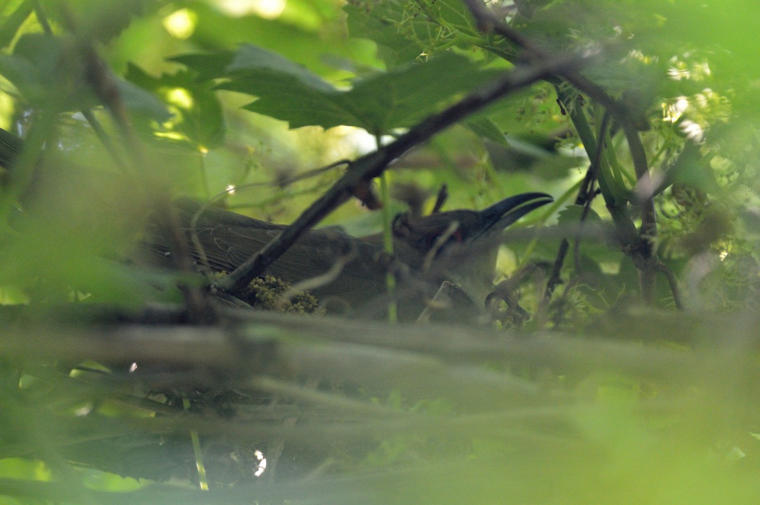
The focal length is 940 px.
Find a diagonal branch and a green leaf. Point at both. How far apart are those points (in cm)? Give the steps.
Diagonal branch: at (387, 155), depth: about 28.9 cm
Green leaf: at (334, 102), depth: about 31.9 cm
Offset in the image plane: about 2.8 cm
Depth offset = 31.9 - 28.9 = 3.0 cm
Total distance = sqrt(offset in the image plane^2 + depth offset^2) = sqrt(2.8^2 + 3.0^2) = 4.1 cm
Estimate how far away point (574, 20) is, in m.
0.329
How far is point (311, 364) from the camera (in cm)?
26.0
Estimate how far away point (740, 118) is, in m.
0.306
